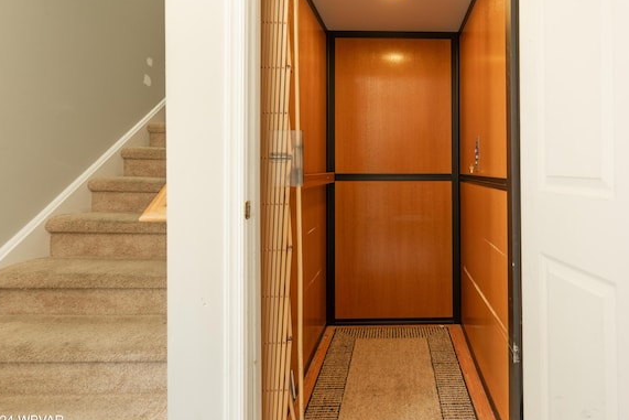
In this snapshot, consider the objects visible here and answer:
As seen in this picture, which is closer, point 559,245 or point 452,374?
point 559,245

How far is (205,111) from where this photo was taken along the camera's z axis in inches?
45.3

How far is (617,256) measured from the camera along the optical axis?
0.79 metres

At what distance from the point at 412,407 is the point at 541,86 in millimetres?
1516

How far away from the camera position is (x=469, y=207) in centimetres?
251

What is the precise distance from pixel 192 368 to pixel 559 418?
3.26 ft

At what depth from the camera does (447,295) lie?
117 inches

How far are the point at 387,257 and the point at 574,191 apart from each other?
2081 mm

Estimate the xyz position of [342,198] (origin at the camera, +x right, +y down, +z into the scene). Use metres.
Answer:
(0.20, -0.08, 3.00)

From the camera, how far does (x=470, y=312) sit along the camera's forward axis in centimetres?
247

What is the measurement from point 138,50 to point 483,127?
8.22ft

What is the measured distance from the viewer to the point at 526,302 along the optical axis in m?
1.24

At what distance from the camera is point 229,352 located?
116 centimetres

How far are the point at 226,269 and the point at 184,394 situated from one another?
376 mm

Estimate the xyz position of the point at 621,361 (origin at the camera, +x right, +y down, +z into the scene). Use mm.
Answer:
(607, 298, 792)

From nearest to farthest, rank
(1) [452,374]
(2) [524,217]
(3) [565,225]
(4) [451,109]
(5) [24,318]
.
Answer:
1. (3) [565,225]
2. (2) [524,217]
3. (5) [24,318]
4. (1) [452,374]
5. (4) [451,109]

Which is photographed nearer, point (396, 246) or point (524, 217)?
point (524, 217)

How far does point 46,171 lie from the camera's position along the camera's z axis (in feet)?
7.34

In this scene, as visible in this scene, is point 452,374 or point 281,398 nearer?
point 281,398

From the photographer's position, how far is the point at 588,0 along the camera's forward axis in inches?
34.4

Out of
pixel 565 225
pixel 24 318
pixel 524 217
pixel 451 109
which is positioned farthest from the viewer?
pixel 451 109

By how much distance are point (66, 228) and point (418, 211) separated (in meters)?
2.22

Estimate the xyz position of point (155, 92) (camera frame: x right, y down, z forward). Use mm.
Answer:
(-1260, -938, 3278)
